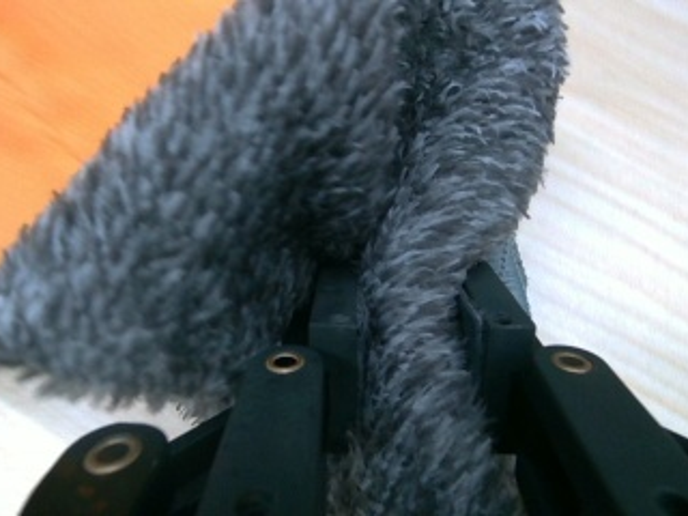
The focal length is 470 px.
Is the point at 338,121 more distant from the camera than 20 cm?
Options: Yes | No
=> No
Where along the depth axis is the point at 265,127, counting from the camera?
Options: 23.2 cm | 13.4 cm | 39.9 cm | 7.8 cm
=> 7.8 cm
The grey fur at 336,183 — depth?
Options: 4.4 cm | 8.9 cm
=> 8.9 cm
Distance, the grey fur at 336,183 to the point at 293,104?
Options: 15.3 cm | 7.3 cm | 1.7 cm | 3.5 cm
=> 1.7 cm
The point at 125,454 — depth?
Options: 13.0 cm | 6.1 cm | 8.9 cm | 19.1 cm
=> 6.1 cm
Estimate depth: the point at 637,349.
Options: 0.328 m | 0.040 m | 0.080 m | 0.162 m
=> 0.162 m
